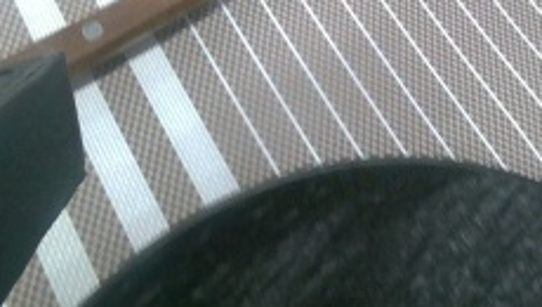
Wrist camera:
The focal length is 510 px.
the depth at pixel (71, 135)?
0.087 m
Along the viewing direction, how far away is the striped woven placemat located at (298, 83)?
0.163 m
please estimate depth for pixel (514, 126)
0.164 m
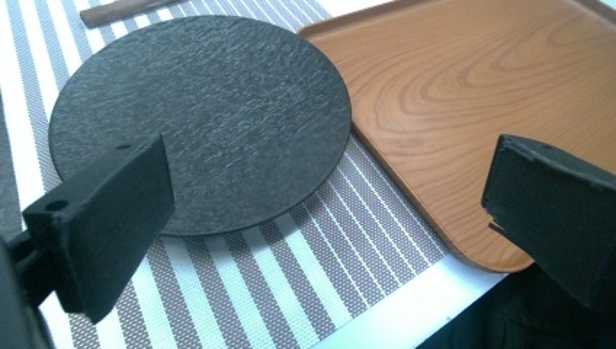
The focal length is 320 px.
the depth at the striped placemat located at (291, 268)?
0.194 m
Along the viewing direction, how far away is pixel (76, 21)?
0.298 m
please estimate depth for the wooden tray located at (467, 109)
0.276 m
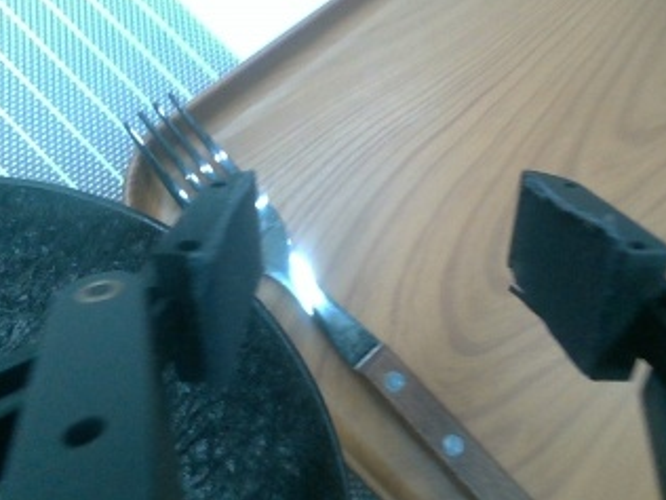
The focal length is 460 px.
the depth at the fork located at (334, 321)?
0.152 m
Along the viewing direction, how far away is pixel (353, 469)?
0.141 m
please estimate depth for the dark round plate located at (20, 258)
0.133 m
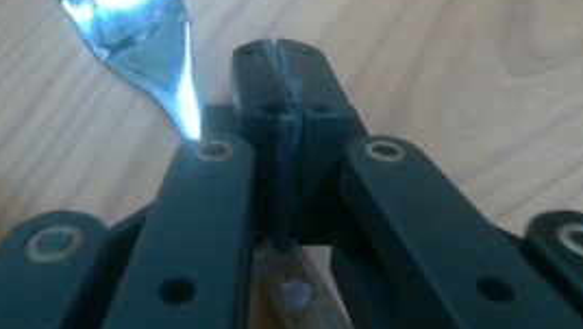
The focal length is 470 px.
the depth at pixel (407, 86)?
0.117 m
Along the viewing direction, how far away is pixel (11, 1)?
0.098 m
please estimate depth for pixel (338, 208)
0.090 m
